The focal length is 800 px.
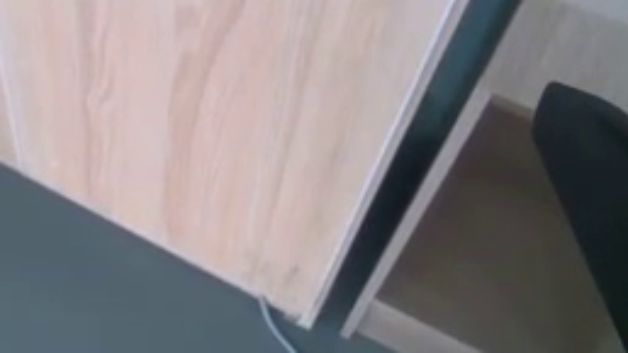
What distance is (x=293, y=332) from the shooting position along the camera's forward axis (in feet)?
3.688

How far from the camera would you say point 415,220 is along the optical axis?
2.864ft

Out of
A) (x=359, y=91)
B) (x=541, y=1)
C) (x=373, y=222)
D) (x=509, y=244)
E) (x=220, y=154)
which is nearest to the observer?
(x=541, y=1)

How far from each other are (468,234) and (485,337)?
0.458 feet

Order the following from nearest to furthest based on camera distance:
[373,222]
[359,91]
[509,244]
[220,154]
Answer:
1. [359,91]
2. [220,154]
3. [373,222]
4. [509,244]

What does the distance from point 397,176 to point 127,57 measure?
32.7 centimetres

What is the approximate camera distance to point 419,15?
24.88 inches

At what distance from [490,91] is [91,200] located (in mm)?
540

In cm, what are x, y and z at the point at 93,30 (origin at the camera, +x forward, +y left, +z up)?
(75.8, 21.4, 14.3)

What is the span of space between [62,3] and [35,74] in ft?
0.433

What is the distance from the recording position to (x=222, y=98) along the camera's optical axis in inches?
30.46

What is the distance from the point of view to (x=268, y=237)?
3.056 ft

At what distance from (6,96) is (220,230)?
0.983ft

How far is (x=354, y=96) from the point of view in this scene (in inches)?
28.22

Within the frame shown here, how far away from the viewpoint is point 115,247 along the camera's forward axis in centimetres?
112.9

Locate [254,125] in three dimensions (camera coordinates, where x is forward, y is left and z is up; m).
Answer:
(0.791, 0.060, 0.050)

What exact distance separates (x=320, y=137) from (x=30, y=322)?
1.692ft

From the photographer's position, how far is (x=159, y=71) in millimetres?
775

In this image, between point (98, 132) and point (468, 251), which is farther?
point (468, 251)

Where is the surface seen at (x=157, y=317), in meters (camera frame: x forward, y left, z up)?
(1.085, 0.214, -0.193)

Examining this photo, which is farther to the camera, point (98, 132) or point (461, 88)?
point (98, 132)

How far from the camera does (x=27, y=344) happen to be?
3.328ft

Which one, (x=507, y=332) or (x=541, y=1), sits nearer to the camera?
(x=541, y=1)
